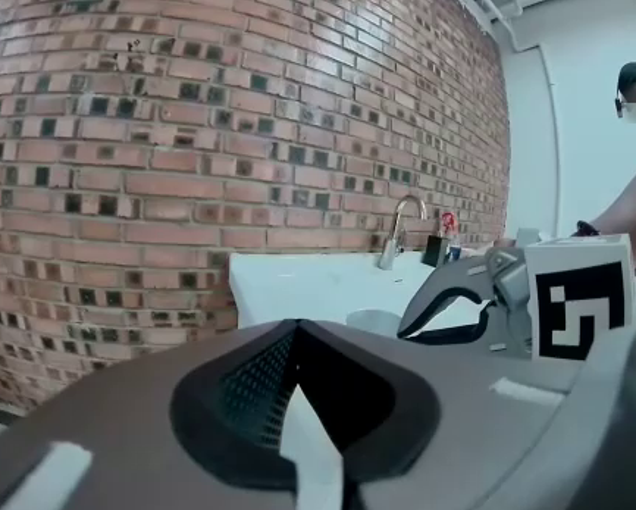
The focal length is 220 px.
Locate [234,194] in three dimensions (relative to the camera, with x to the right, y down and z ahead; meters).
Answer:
(-0.212, -0.149, 0.520)

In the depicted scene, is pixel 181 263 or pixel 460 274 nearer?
pixel 460 274

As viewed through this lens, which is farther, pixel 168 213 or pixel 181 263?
pixel 181 263

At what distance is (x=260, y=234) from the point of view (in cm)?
58.5

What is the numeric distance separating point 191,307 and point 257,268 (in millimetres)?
218

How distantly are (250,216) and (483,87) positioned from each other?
5.425 feet

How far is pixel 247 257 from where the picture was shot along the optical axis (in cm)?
57.0

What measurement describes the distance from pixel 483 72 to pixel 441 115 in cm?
80.6

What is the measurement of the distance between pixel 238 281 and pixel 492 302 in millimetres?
450

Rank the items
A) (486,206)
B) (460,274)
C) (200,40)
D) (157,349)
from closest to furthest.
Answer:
1. (460,274)
2. (200,40)
3. (157,349)
4. (486,206)

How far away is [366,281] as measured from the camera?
2.133 ft

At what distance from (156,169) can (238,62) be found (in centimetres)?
35.5

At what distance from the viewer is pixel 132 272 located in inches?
17.77

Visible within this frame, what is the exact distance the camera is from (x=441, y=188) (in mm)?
926

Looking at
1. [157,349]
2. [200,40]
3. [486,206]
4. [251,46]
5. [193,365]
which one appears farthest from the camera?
[486,206]

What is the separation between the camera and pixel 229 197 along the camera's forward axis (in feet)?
1.70

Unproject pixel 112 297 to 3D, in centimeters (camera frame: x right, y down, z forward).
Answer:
(-51.7, 13.6, 44.0)

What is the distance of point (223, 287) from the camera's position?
1.894ft

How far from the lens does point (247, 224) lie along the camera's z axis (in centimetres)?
55.9

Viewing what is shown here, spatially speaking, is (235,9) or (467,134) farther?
(467,134)

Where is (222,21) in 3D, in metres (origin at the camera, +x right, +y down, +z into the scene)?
(-0.245, -0.613, 0.353)

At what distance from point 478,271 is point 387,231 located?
2.192 ft

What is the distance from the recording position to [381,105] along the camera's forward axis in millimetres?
658
